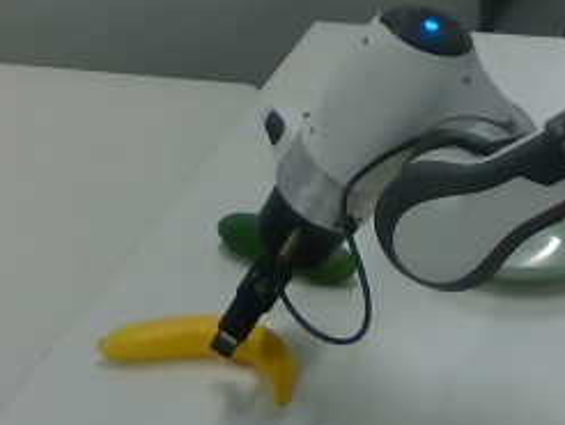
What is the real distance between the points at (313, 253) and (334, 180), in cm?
8.4
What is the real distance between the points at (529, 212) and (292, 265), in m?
0.252
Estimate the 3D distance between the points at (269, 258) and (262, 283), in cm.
2.3
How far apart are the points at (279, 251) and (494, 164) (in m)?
0.245
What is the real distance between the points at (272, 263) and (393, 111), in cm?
18.7
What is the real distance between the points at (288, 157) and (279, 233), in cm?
6.5
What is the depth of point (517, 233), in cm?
98.4
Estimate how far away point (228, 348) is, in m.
1.226
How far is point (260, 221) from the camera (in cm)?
117.2
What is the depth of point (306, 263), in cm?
116.7
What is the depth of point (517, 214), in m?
0.974
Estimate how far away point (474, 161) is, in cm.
98.9
